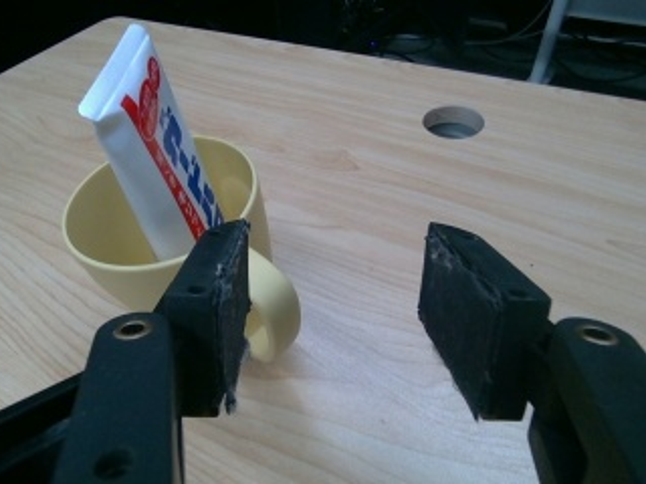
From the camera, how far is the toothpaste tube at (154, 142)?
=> Depth: 15.0 centimeters.
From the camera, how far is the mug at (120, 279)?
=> Depth: 16.3 centimeters.
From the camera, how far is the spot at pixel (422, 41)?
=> Depth: 187.7 centimeters.
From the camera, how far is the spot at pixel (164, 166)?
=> Depth: 15.5 centimeters.
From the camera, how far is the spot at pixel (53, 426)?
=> Depth: 6.3 centimeters.
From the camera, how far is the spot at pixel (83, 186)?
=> Depth: 19.5 centimeters.
